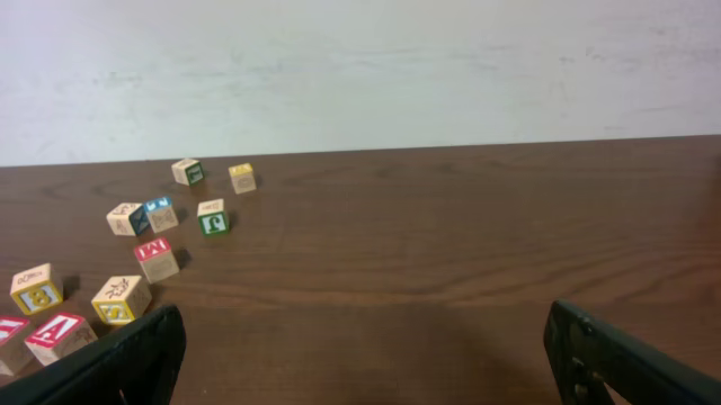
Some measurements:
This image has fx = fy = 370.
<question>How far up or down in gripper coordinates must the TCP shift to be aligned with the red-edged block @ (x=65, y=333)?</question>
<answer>13.7 centimeters down.</answer>
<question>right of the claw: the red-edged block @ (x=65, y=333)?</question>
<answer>No.</answer>
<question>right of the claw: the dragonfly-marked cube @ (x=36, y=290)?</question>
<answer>No.</answer>
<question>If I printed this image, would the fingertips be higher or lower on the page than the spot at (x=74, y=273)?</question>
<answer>Lower.</answer>
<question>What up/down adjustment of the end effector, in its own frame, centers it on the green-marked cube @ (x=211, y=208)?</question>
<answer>11.2 centimeters down.</answer>
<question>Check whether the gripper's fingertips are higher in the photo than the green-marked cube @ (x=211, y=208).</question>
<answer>No.</answer>
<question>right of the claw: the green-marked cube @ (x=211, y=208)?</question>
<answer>No.</answer>
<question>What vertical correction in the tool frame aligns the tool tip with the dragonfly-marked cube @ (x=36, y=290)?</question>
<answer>14.2 centimeters down.</answer>
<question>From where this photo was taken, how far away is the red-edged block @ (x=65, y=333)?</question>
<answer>27.8 centimeters.</answer>
